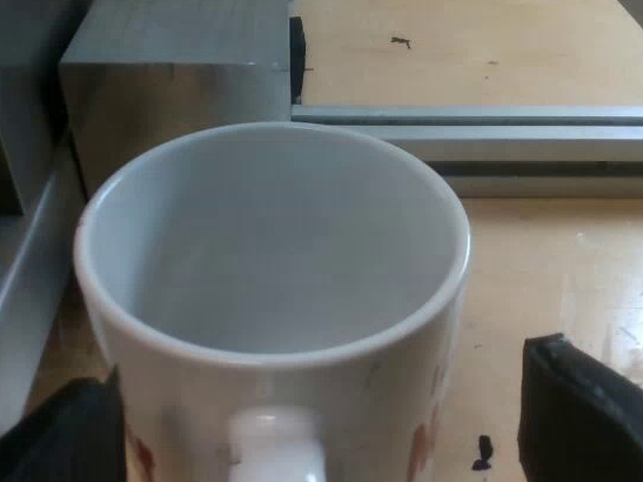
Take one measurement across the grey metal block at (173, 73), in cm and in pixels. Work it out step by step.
Real size ≈ 7.4 cm
Edge pixels: (60, 75), (288, 72)
Size in pixels = √((288 − 60)² + (75 − 72)²) = 228 px
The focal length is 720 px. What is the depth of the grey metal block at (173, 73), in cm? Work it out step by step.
Depth = focal length × real size ÷ size in pixels = 720 × 7.4 ÷ 228 = 23.4 cm
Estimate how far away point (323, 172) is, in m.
0.18
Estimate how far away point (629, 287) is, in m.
0.28
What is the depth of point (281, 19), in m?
0.27
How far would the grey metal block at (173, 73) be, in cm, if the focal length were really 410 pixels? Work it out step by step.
Depth = focal length × real size ÷ size in pixels = 410 × 7.4 ÷ 228 = 13.3 cm
